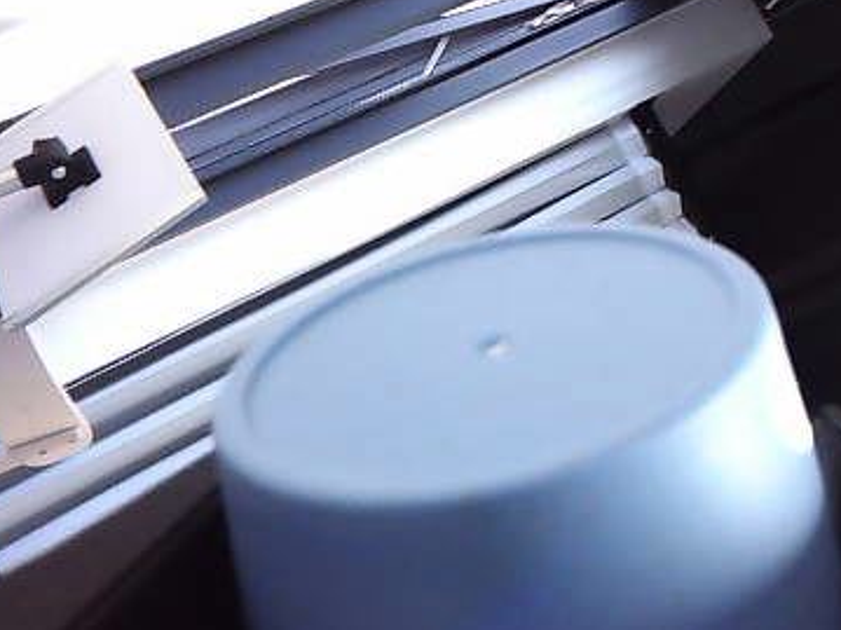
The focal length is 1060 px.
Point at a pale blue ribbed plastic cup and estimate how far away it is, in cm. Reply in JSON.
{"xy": [537, 549], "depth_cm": 9.0}
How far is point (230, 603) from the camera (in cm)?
11.2
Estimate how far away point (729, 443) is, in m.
0.097
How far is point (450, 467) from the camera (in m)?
0.093
